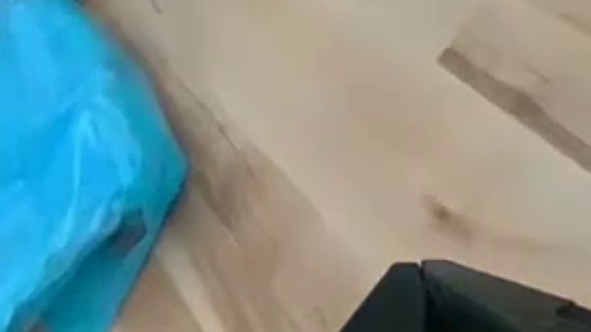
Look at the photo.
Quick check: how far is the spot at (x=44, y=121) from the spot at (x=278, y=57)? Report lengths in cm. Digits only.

15.8

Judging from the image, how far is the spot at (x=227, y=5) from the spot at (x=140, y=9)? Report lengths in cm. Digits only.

9.2

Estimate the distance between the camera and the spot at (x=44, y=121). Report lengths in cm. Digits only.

44.8

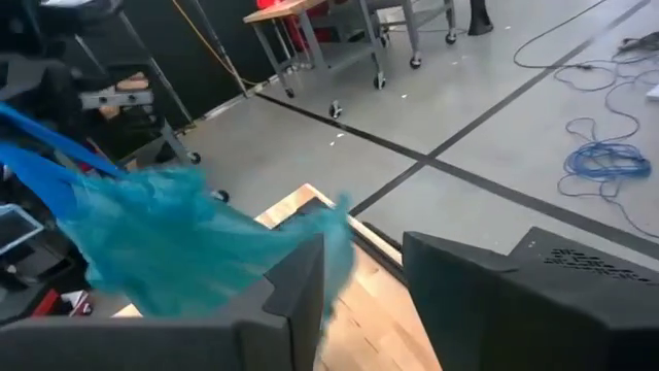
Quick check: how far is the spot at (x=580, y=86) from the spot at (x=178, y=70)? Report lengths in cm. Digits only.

407.8

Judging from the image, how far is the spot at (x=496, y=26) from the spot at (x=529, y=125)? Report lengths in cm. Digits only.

190.3

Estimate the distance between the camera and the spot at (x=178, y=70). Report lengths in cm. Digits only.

408.9

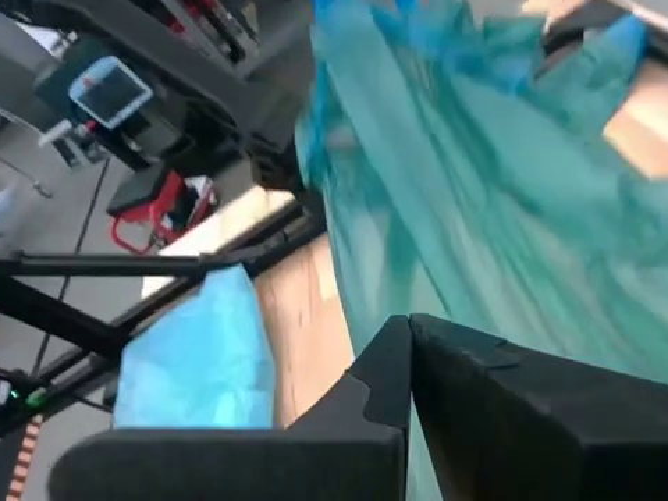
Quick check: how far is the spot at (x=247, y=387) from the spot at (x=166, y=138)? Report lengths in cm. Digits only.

232.5

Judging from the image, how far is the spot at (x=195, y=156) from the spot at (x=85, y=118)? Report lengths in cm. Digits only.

53.3

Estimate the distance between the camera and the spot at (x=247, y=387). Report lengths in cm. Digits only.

43.1

